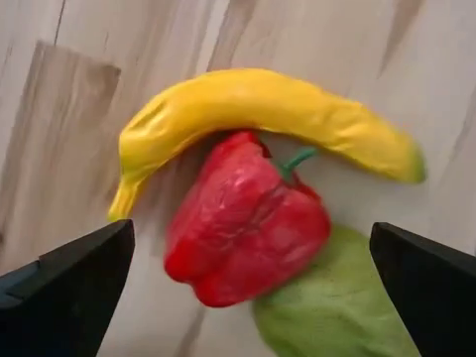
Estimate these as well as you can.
Q: Which horizontal and vertical shift centers the end effector on the banana at 269,113? (in centimeters)
A: 1.0 to the right, then 3.2 up
Q: What's the horizontal offset of the red pepper at 243,228 from the tool tip in this view? (in centimeters)
A: 0.4 to the left
Q: how far ahead of the gripper tips is the banana at 269,113 along its axis
(in centimeters) Number only.
A: 6.9
